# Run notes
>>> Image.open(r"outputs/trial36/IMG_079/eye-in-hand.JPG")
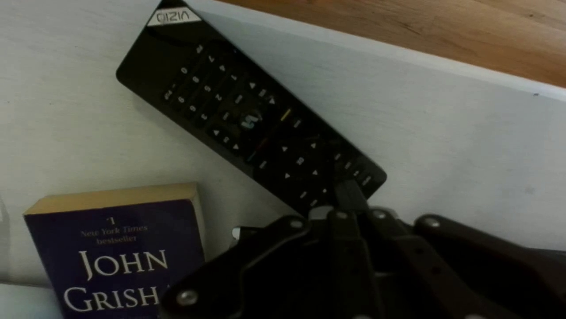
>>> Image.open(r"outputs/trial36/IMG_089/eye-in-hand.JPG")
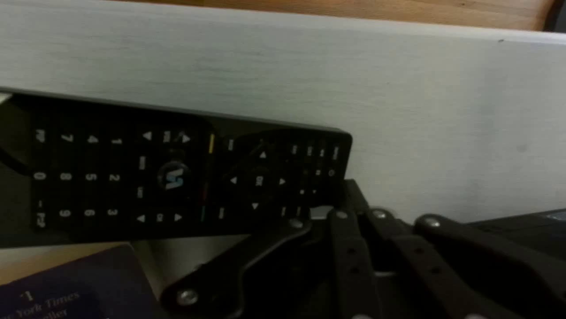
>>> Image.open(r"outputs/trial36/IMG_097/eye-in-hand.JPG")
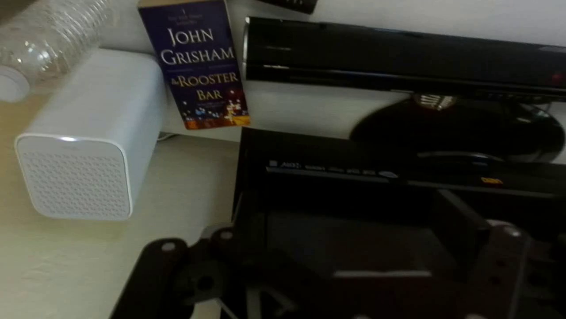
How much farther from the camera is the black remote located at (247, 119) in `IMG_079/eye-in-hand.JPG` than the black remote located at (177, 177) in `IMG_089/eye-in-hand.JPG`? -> 1.5 in
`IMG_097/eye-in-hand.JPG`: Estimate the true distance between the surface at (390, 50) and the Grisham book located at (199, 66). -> 9.8 in
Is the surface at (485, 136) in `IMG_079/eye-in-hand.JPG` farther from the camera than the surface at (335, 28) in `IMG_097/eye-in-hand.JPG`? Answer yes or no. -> no
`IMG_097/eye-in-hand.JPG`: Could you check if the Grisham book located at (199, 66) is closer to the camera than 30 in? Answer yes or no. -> yes
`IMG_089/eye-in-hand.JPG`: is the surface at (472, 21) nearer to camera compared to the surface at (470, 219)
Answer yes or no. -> no
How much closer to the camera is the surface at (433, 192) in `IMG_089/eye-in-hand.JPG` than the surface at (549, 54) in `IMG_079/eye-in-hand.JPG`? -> 24.9 in
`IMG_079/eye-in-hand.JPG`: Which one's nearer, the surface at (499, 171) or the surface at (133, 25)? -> the surface at (133, 25)
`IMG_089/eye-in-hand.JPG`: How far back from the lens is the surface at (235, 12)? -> 6.7 in
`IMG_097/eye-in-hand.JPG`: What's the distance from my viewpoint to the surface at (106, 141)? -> 12.6 in
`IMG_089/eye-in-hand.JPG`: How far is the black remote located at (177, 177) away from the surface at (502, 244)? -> 5.0 in
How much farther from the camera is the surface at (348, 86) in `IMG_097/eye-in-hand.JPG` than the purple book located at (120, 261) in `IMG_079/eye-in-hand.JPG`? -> 8.2 in
